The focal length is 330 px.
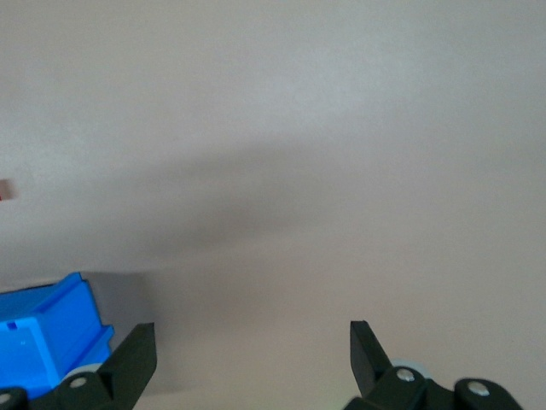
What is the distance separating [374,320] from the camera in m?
0.61

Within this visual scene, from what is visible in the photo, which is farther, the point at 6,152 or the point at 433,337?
the point at 433,337

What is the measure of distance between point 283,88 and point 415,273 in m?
0.39

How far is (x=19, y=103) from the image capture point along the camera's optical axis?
0.52m

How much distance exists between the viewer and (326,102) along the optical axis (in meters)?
0.52

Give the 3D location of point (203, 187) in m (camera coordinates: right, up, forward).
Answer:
(-0.120, 0.032, 0.553)

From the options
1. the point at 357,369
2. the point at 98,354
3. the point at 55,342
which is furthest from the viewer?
the point at 98,354

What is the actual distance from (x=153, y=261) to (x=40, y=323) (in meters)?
0.18

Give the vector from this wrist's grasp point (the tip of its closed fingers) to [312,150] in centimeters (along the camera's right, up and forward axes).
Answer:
(7.2, 15.0, 37.2)

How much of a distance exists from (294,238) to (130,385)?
0.46m

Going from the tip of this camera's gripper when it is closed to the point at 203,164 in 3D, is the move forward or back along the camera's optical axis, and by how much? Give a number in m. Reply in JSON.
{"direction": "forward", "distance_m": 0.380}

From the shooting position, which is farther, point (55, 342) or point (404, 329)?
point (404, 329)

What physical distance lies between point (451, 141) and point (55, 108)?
63.9cm

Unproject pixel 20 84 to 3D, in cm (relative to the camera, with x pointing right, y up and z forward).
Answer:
(-40.0, 19.2, 51.4)

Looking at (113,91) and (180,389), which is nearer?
(113,91)

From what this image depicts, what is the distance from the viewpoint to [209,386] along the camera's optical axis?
25.71 inches

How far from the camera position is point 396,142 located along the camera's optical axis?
53.1 centimetres

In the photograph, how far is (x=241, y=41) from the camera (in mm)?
496

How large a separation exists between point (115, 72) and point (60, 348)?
429mm

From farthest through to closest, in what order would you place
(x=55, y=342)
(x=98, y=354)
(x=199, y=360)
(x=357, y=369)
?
(x=199, y=360), (x=98, y=354), (x=55, y=342), (x=357, y=369)

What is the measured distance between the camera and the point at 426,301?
1.972 feet

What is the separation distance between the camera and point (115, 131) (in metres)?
0.53

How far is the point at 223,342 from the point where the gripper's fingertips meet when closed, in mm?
511

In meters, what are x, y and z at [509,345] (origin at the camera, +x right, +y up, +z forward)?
(0.446, -0.264, 0.622)

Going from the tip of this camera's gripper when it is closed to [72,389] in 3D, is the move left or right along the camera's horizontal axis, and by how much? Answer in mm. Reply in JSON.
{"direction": "left", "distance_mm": 51}

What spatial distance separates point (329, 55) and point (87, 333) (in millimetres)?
610

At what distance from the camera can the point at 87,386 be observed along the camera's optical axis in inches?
3.96
